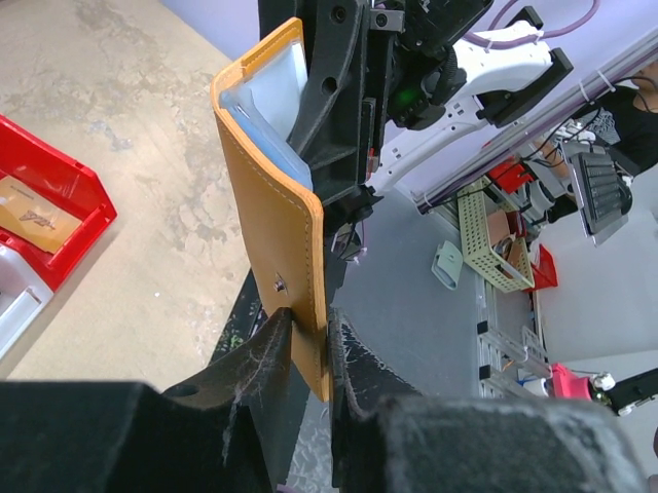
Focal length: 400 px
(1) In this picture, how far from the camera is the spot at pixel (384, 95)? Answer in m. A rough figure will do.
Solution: It's roughly 0.23 m from the lens.
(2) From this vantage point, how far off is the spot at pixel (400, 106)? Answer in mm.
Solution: 333 mm.
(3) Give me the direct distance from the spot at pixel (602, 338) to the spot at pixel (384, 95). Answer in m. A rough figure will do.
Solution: Around 3.00 m.
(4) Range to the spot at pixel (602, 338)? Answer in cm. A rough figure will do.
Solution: Around 259 cm.
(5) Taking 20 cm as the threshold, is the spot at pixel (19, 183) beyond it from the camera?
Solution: yes
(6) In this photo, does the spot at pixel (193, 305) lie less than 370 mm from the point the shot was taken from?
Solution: no
